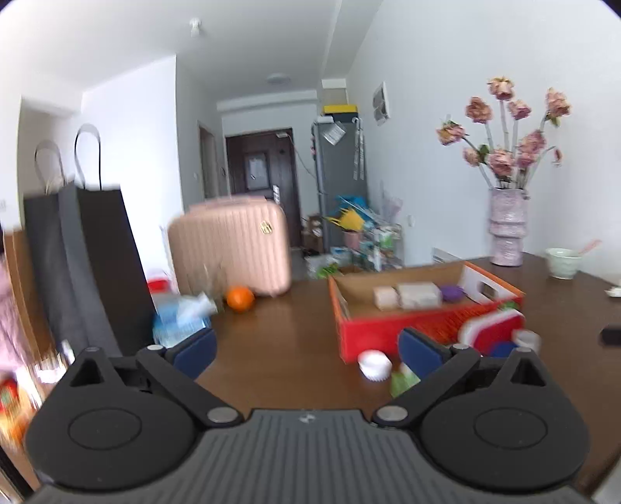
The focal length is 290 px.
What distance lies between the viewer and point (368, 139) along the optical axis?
9.503ft

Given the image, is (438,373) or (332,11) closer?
(438,373)

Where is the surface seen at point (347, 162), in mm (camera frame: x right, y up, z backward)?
(440, 1105, -3150)

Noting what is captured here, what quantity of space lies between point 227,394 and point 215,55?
3398mm

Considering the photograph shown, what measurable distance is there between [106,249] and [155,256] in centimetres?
270.8

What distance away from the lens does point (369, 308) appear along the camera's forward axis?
0.59 metres

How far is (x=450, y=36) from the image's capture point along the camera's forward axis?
991 millimetres

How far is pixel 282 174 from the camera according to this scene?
15.762 feet

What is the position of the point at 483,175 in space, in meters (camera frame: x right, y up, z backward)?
(0.795, 0.383, -1.110)

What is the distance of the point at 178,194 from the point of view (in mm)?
2642

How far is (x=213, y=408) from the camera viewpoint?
0.06 metres

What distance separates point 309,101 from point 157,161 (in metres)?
2.92

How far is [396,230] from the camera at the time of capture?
229.5 centimetres

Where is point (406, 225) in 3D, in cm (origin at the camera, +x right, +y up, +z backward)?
(77.1, 27.0, -220.2)

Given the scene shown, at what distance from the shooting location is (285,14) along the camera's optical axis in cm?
190.0

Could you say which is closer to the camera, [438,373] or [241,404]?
[438,373]

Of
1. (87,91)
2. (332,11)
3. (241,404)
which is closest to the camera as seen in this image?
(241,404)

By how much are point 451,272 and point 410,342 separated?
572 millimetres

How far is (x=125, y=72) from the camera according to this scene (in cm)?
226.6

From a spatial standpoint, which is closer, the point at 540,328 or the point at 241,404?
the point at 241,404

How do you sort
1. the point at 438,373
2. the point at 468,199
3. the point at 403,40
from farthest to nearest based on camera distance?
the point at 403,40, the point at 468,199, the point at 438,373

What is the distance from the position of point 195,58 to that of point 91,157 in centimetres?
160.7

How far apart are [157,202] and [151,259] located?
606mm
